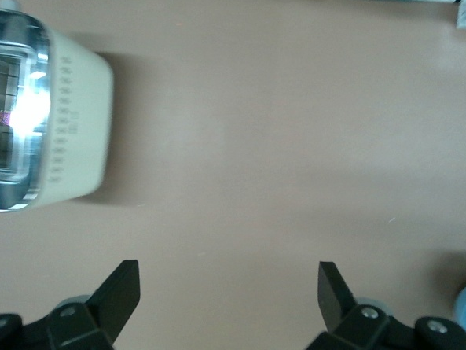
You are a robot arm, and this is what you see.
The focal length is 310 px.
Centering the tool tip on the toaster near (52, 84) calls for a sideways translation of 23.8 centimetres to the left.
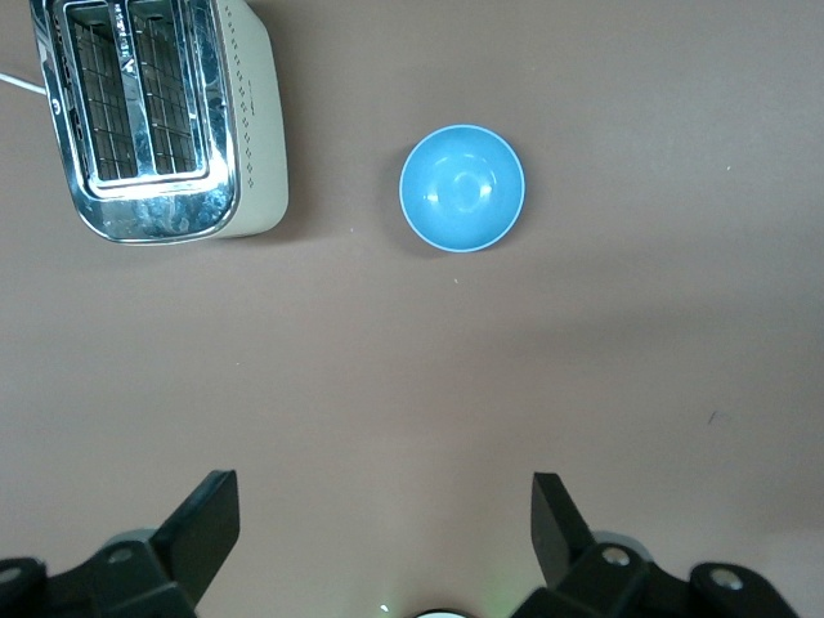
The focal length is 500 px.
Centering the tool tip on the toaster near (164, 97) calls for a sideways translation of 21.8 centimetres to the left.
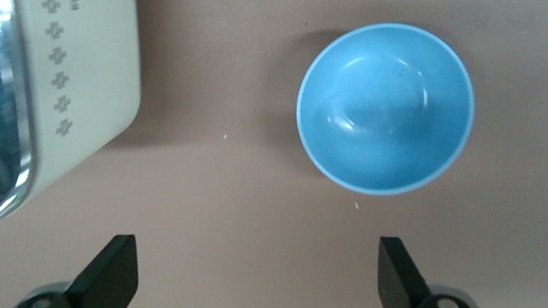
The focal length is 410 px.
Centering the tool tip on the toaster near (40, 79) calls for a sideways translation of 10.8 centimetres to the left.
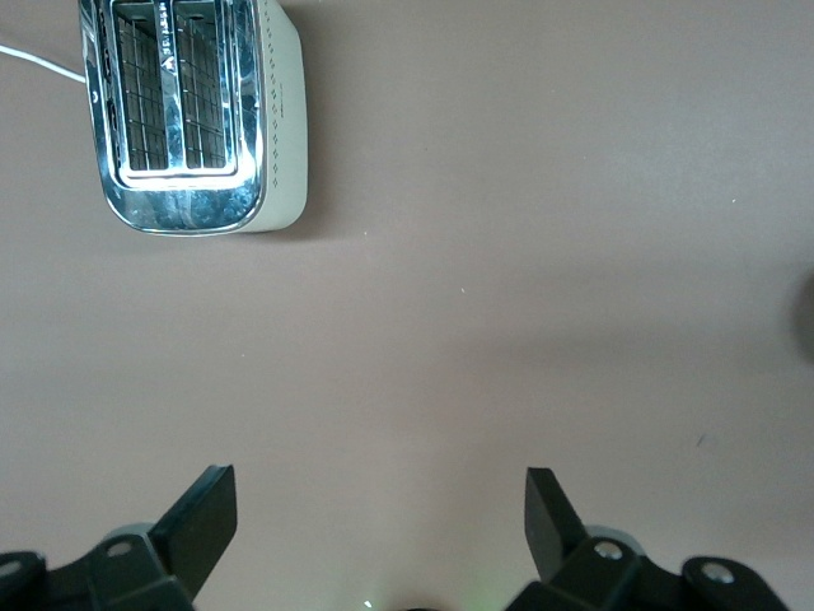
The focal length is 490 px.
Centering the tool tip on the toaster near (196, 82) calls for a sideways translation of 19.0 centimetres to the left.
